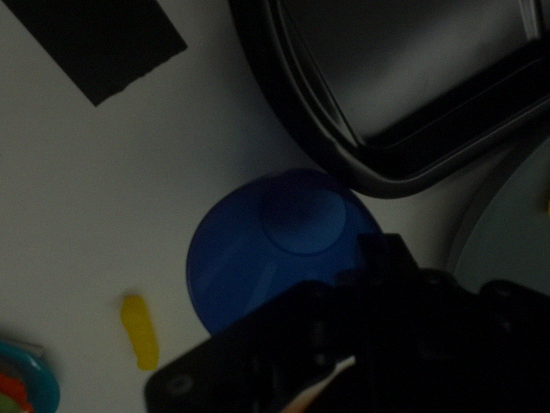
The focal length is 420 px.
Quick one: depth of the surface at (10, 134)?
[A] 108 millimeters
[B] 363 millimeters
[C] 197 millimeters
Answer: C
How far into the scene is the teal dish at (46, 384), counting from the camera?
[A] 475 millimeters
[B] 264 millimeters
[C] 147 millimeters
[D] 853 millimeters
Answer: B
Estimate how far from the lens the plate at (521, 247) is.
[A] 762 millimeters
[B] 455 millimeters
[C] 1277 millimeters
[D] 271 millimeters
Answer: D
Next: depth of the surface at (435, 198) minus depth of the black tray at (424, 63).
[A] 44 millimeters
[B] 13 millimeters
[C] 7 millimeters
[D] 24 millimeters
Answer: A
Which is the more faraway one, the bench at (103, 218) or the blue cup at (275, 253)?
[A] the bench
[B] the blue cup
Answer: A
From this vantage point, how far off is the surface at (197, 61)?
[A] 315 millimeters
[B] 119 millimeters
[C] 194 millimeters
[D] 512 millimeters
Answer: C
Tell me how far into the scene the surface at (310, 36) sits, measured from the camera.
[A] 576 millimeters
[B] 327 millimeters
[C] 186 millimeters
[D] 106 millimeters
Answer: C
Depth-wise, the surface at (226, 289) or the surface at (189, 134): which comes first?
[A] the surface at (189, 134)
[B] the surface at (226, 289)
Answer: B
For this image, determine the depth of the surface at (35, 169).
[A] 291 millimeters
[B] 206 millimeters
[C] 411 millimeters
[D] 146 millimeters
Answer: B
